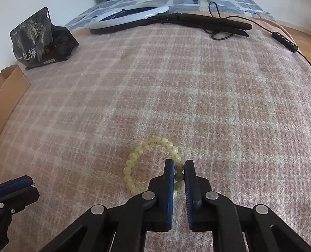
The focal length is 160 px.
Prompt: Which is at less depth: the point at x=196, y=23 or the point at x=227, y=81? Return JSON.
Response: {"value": "point at x=227, y=81"}

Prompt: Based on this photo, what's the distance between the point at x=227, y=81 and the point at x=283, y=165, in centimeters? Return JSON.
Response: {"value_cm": 12.9}

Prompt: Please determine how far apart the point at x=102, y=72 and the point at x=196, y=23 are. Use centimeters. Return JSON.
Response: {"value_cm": 22.8}

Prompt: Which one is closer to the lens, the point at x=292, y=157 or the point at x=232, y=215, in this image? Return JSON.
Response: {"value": "point at x=232, y=215"}

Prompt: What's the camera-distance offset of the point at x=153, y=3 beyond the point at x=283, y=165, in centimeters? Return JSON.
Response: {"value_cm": 33.9}

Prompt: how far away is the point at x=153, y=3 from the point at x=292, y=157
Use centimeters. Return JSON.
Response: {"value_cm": 60.0}

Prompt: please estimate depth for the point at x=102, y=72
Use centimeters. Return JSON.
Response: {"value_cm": 25.4}

